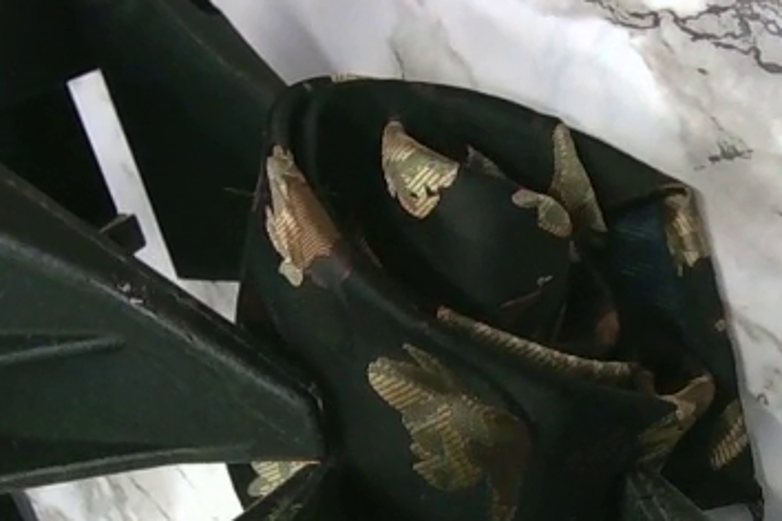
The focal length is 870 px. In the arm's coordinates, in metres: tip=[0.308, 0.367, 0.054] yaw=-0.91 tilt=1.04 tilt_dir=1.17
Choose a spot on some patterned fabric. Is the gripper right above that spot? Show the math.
Patterned fabric: pixel (489, 285)
Where the gripper would land: (476, 483)
Offset right in the image: about 0.011 m
Offset up in the image: about 0.032 m
Image right, in the arm's axes = (cos(yaw), sin(yaw)) = (cos(-0.91), sin(-0.91)) = (0.614, -0.790)
Image up, in the arm's axes = (-sin(yaw), cos(yaw)) = (0.790, 0.614)
Move = offset right * image right + offset up * image up = 0.011 * (0.614, -0.790) + 0.032 * (0.790, 0.614) = (0.032, 0.011) m
Target = tip + move = (0.308, 0.367) + (0.032, 0.011) = (0.340, 0.378) m
Distance to move = sqrt(0.032^2 + 0.011^2) = 0.034 m
Lined up (within 0.02 m)? 0.034 >= 0.02, so no
